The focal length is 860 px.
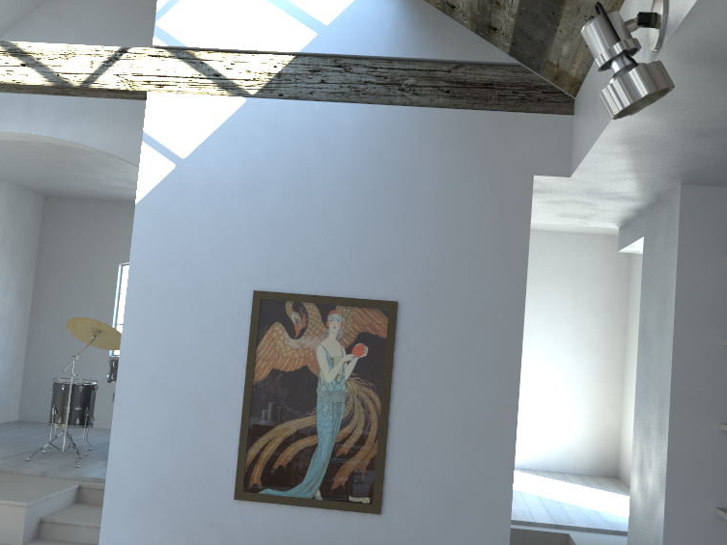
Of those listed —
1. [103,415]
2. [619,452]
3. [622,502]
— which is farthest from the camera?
[103,415]

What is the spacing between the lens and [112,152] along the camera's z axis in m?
5.84

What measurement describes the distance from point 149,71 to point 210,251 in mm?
1028

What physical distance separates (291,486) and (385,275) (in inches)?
45.3

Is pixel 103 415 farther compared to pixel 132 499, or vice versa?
pixel 103 415

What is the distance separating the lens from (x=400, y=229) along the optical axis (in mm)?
4322

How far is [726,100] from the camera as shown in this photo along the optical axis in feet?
9.36

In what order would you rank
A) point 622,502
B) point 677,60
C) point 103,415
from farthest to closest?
point 103,415, point 622,502, point 677,60

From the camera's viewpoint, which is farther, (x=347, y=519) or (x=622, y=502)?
(x=622, y=502)

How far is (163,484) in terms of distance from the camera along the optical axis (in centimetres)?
432

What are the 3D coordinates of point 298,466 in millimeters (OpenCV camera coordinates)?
(-321, 964, 4260)

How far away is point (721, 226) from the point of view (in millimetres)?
4170

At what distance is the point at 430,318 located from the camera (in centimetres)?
427

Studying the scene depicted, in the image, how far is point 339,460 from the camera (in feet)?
13.9

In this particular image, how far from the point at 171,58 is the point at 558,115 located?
2048 mm

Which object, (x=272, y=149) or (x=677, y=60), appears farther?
(x=272, y=149)

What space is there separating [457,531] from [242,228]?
185 cm

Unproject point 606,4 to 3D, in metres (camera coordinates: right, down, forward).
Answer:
(0.91, -1.01, 3.21)

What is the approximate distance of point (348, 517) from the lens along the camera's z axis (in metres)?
4.22

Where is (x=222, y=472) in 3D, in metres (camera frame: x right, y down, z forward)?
(-0.71, 1.00, 4.30)

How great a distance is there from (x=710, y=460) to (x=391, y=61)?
99.5 inches

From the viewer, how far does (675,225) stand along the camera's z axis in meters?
4.25

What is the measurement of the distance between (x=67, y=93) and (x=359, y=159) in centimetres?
170
